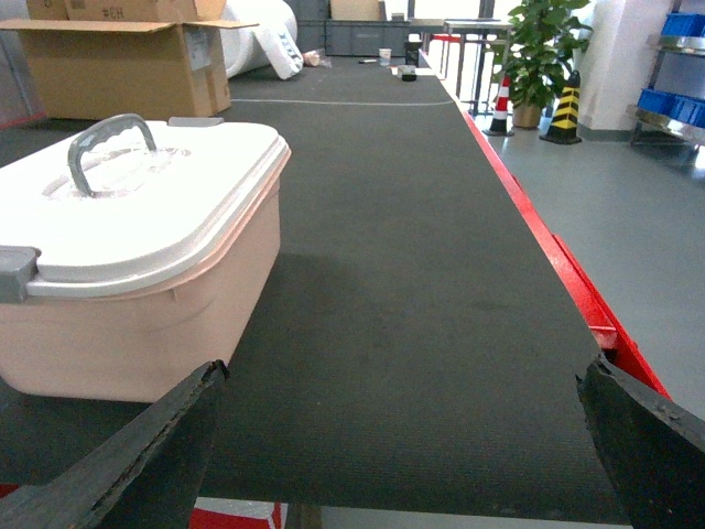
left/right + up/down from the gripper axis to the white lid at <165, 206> left by 15.3 cm and down by 4.7 cm
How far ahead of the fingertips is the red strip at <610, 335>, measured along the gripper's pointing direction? 29.4 cm
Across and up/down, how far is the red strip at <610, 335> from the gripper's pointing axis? right by 25.0 cm and down by 21.7 cm
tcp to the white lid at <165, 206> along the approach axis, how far 22.1 cm
